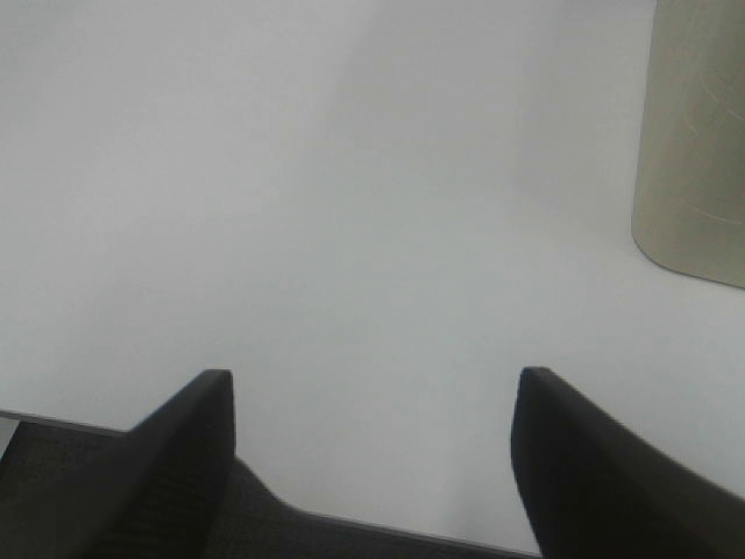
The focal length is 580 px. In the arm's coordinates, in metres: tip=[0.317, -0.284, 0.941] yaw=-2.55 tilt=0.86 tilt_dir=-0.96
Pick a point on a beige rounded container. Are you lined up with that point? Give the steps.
Beige rounded container: pixel (697, 140)
Going straight down, the gripper lands at: (370, 513)
Gap right in the image ≈ 0.170 m
Gap up in the image ≈ 0.168 m
Image right, in the arm's axes = (cos(yaw), sin(yaw)) = (cos(-2.55), sin(-2.55)) = (-0.830, -0.558)
Image up, in the arm's axes = (-sin(yaw), cos(yaw)) = (0.558, -0.830)
Move = gap right · image right + gap up · image up = 0.170 · (-0.830, -0.558) + 0.168 · (0.558, -0.830) = (-0.047, -0.234) m
Goal = tip + move = (0.317, -0.284) + (-0.047, -0.234) = (0.270, -0.518) m
Distance to move = √((-0.047)² + (-0.234)²) = 0.239 m
Lined up (within 0.02 m)? 0.239 ≥ 0.02, so no
